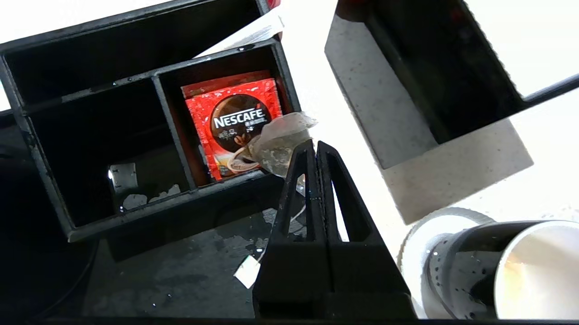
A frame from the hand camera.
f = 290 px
1. Which is nearer to us in this shot, the spot at pixel (110,174) or the greyish tea bag? Use a full sentence.
Of the spot at pixel (110,174) and the greyish tea bag, the shallower in depth is the greyish tea bag.
2. Is a black divided box visible?
yes
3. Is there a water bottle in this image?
no
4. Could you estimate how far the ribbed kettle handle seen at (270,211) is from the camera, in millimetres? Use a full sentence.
I'd need a view that shows the ribbed kettle handle, and this one doesn't.
5. Guess how far the spot at pixel (36,101) is from the lens. Measure in millimetres. Use a full sentence.
The distance from the camera to the spot at pixel (36,101) is 180 mm.
